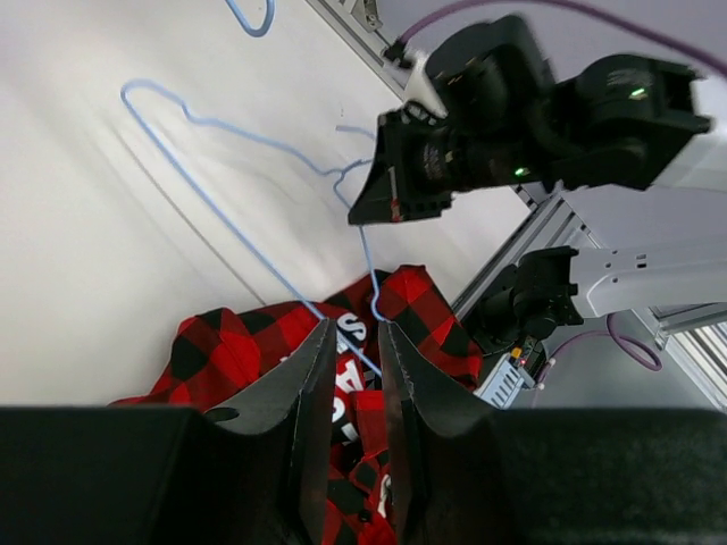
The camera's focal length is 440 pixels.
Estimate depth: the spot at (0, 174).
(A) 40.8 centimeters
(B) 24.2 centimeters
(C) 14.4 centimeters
A
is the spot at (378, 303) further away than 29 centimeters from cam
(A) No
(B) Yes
B
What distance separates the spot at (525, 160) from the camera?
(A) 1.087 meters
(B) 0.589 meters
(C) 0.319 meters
C
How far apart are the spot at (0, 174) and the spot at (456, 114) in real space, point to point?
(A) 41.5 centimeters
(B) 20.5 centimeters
A
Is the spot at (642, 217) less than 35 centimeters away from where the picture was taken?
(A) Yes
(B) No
B
